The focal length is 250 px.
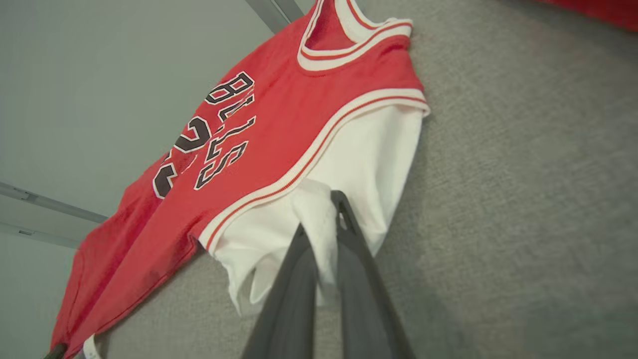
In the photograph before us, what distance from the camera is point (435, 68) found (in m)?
0.150

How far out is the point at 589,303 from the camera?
0.074 m

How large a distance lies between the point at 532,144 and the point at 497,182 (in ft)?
0.072

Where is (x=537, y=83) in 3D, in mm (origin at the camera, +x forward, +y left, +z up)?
(112, -103, 45)

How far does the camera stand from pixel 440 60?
5.96 inches

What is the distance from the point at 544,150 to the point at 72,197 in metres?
0.965

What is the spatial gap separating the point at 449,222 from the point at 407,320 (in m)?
0.046

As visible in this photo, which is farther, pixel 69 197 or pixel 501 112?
pixel 69 197

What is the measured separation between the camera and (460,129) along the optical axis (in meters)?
0.124

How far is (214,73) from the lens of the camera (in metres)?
0.535

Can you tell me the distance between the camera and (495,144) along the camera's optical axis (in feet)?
0.364

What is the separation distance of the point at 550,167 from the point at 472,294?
0.196 feet

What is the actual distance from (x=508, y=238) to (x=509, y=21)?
12.4 centimetres

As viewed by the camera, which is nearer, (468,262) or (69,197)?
(468,262)

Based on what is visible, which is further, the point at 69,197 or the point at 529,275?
the point at 69,197

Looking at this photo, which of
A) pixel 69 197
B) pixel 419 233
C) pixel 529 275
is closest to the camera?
pixel 529 275

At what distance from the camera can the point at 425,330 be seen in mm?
97

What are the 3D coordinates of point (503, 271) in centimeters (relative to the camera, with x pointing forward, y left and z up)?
(9.1, -7.0, -3.6)

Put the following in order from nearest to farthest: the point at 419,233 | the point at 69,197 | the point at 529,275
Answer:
1. the point at 529,275
2. the point at 419,233
3. the point at 69,197

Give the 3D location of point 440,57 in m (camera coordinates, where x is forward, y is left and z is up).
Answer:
(0.153, -0.077, 0.076)

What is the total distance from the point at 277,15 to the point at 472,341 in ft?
1.892

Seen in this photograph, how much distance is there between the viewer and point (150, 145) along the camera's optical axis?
2.012 ft

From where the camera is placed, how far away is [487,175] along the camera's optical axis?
0.107m
